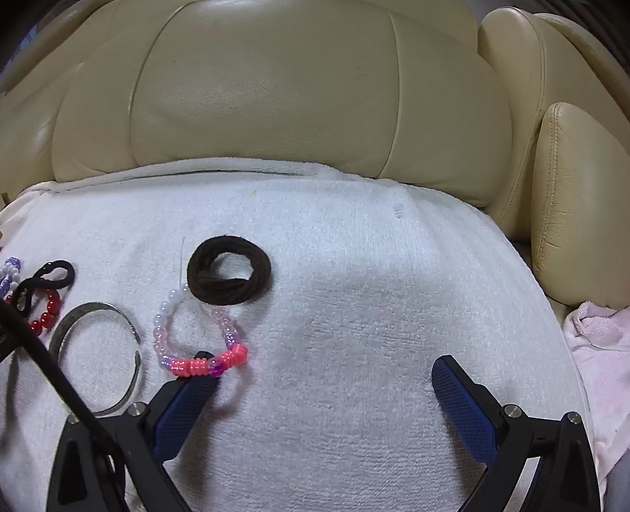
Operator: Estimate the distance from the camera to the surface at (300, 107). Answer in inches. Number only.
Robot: 8.4
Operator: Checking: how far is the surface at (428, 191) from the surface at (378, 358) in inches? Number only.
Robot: 8.0
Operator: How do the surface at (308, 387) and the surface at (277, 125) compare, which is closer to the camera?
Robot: surface at (308, 387)
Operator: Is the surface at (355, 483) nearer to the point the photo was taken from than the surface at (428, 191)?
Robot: Yes
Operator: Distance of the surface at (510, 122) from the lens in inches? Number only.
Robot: 10.3
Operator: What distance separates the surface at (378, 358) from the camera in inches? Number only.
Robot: 4.3
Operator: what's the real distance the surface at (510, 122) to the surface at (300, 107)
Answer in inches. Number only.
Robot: 12.4
